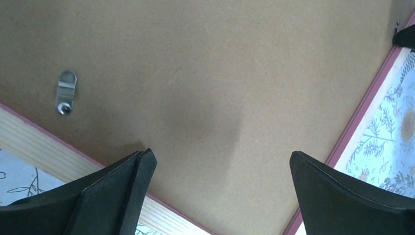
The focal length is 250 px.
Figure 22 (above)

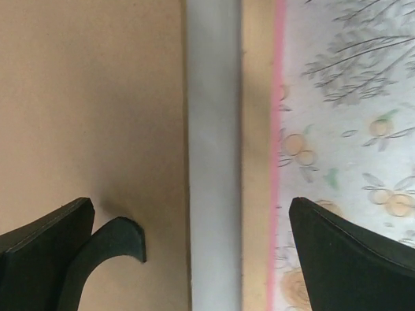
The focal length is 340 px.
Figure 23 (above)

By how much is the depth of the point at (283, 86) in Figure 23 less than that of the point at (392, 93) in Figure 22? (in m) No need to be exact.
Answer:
0.13 m
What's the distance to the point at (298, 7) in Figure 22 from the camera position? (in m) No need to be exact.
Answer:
0.20 m
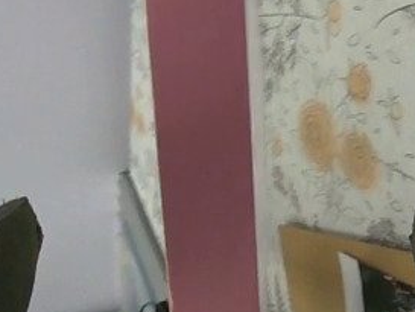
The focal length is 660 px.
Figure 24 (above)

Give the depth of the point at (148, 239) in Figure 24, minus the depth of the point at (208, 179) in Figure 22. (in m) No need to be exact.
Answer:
0.62 m
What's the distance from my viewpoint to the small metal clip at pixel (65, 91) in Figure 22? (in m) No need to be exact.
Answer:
0.14 m
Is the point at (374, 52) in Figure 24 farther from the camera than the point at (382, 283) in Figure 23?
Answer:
yes
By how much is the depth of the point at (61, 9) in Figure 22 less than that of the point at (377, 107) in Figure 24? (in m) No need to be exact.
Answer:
0.16 m
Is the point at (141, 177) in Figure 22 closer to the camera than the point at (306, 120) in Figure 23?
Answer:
yes
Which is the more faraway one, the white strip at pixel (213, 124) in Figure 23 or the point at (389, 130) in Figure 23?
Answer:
the white strip at pixel (213, 124) in Figure 23
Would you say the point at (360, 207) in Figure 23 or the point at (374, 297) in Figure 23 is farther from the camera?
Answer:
the point at (360, 207) in Figure 23
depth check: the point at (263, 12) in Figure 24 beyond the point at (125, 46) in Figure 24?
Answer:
no
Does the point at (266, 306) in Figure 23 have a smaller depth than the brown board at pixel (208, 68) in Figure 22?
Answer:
no
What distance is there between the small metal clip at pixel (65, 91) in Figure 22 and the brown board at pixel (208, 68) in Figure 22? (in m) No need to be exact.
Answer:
0.09 m
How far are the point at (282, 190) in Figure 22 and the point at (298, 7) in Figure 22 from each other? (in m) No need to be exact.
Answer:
0.16 m
